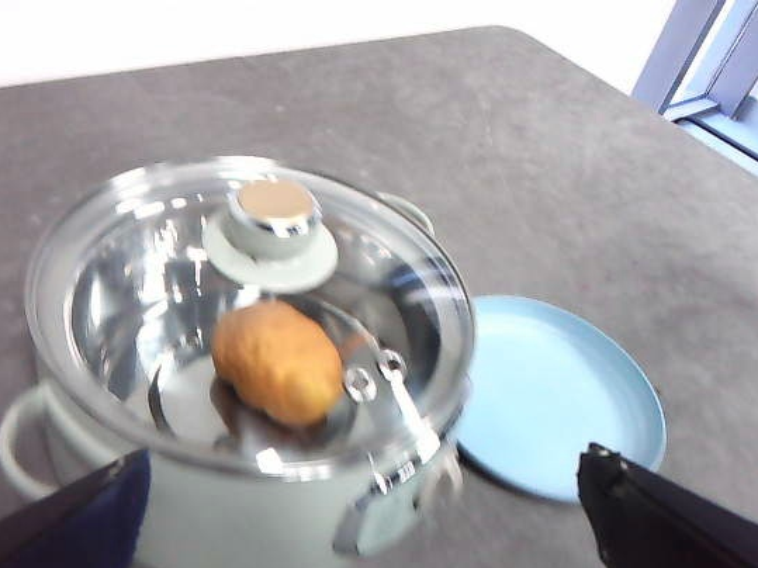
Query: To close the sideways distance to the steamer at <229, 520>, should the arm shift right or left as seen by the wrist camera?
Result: left
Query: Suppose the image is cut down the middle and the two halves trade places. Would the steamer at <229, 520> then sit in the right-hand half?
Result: yes
